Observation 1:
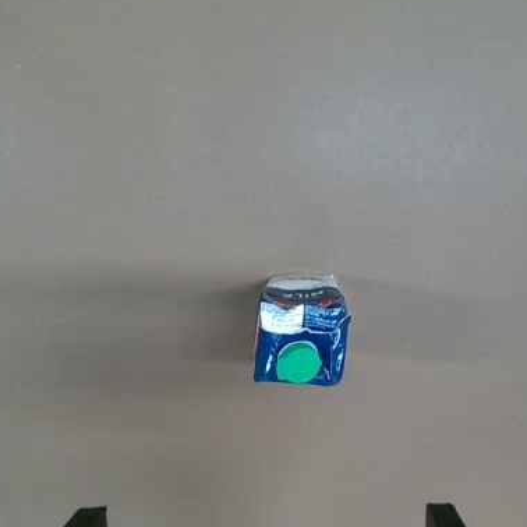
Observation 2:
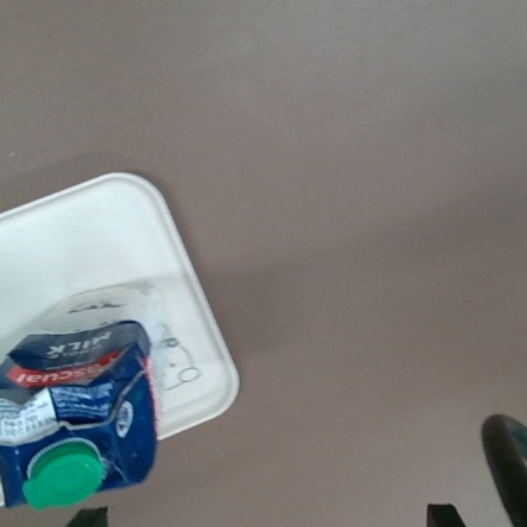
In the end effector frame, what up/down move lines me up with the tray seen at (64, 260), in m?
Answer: 0.074 up
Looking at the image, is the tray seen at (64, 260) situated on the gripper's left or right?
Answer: left
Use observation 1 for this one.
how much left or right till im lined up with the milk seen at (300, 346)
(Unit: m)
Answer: 0.011 to the right
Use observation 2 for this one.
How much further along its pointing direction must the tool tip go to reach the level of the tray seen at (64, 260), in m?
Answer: 0.265
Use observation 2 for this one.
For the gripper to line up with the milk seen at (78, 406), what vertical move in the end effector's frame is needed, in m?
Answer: 0.007 up
